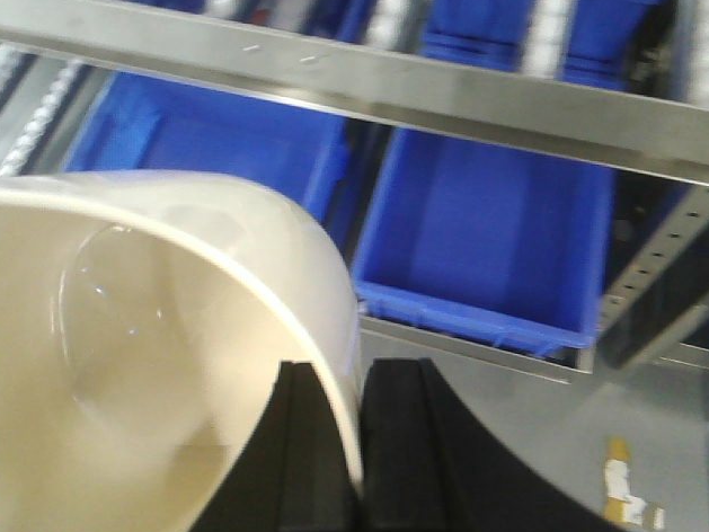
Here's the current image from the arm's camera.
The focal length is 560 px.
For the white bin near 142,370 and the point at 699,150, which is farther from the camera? The point at 699,150
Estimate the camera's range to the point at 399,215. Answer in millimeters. 890 mm
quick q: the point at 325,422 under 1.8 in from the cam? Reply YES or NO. NO
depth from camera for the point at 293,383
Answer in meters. 0.100 m
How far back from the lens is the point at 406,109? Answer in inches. 20.5 in
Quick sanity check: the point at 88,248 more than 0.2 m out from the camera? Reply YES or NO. NO
